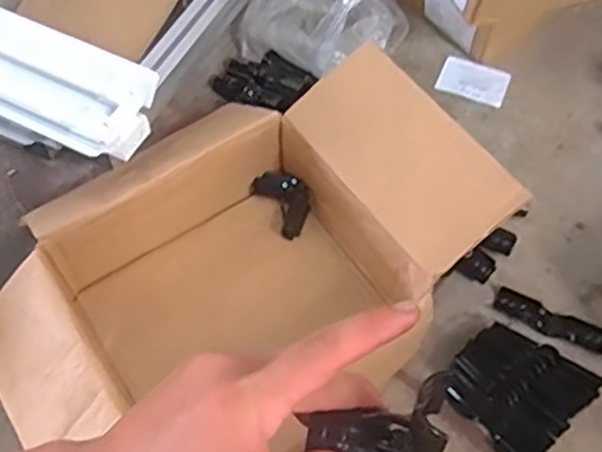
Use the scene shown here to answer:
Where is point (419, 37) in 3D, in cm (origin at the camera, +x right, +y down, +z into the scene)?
(18.4, -29.3, 110.0)

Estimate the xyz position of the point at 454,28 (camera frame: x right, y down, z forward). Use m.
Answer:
(0.227, -0.290, 1.044)

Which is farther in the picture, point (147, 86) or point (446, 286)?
point (446, 286)

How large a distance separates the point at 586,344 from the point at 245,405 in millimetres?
633

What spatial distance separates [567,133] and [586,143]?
29mm

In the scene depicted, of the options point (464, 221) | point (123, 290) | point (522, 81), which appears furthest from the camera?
point (522, 81)

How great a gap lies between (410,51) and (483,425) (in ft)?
1.858

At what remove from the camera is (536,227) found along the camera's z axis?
0.908 m

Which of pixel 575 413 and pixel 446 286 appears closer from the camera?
pixel 575 413

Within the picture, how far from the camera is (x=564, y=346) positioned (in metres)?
0.823

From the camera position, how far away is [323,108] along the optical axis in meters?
0.809

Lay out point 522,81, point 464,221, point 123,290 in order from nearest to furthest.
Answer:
1. point 464,221
2. point 123,290
3. point 522,81

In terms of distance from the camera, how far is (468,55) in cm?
106.4

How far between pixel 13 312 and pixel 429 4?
0.724 m

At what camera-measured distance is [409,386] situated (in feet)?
2.670

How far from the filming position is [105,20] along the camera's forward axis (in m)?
0.967

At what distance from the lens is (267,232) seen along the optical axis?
88.5cm

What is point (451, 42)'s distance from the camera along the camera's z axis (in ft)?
3.587

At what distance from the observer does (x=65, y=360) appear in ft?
2.275

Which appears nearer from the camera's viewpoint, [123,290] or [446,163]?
[446,163]

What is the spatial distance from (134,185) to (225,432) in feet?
1.698

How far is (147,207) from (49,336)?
18.2 cm

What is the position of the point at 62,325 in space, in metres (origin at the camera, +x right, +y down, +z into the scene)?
(-0.235, 0.098, 0.698)
